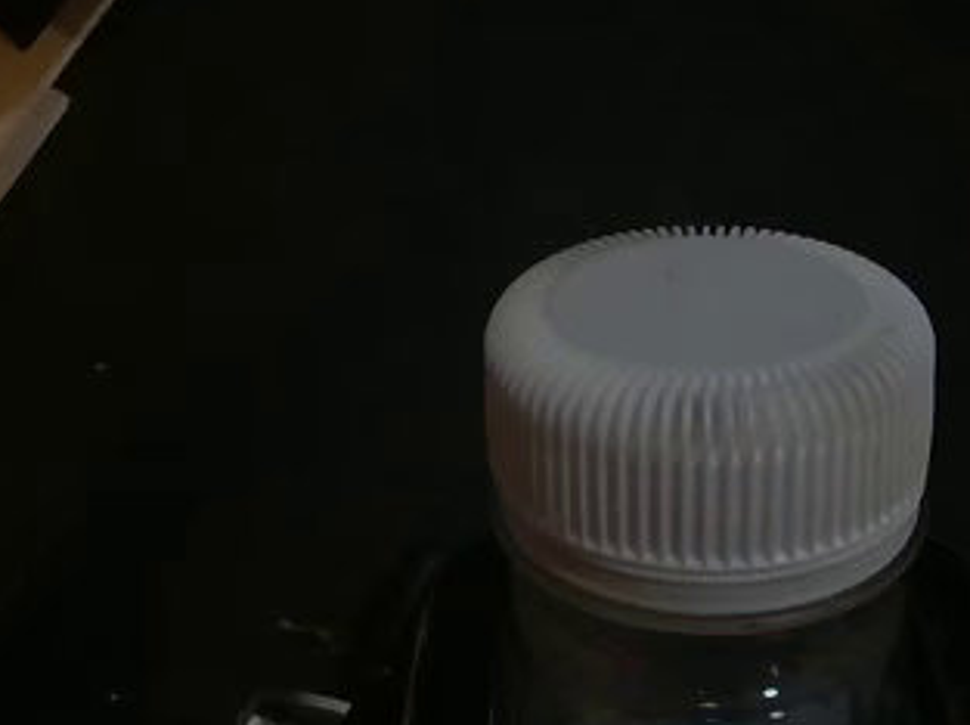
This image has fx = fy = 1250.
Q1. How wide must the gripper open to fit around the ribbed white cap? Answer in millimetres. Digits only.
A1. 26

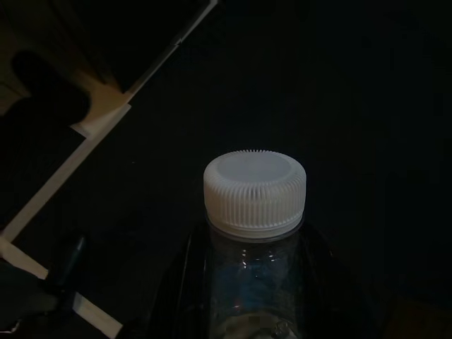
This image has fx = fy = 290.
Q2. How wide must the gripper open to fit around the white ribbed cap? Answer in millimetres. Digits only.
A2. 27

